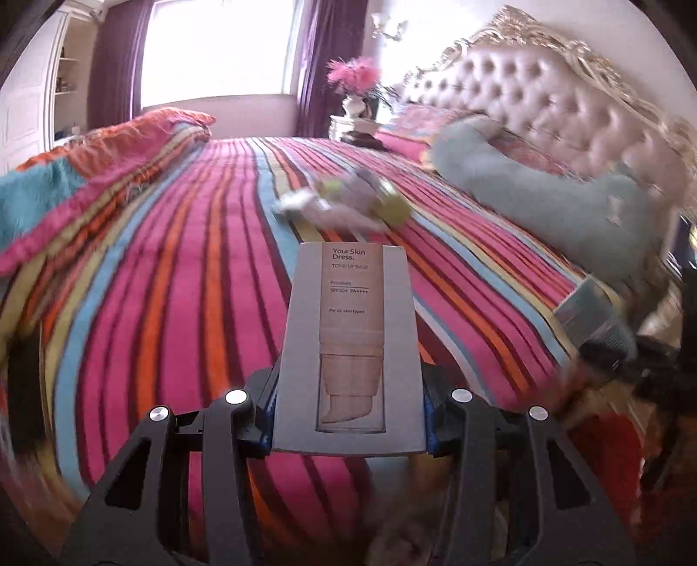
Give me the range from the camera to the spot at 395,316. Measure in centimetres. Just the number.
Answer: 9.4
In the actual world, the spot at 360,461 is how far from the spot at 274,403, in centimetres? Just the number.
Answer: 11.9
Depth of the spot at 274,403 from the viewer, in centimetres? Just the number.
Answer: 8.2
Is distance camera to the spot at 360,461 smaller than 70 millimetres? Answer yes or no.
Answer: no
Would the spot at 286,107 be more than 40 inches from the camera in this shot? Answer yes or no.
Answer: yes
